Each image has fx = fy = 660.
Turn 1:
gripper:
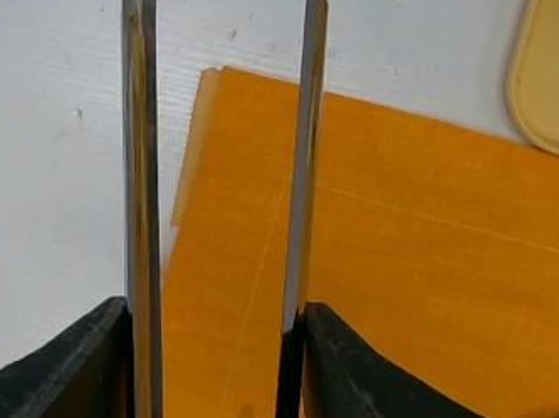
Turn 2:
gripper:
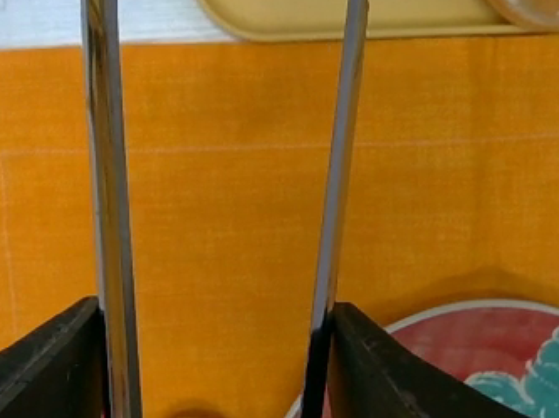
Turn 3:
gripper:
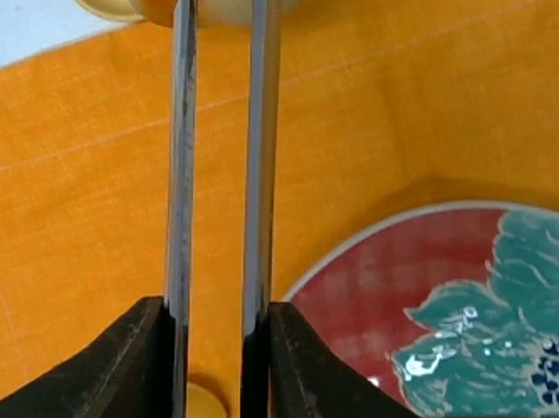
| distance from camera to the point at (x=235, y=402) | 34.5 centimetres |
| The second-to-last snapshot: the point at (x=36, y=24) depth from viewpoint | 29.6 centimetres |
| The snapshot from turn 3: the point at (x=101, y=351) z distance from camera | 10.5 centimetres |
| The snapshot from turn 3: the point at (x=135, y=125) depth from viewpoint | 32.4 centimetres |
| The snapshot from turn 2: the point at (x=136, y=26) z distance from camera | 29.9 centimetres |
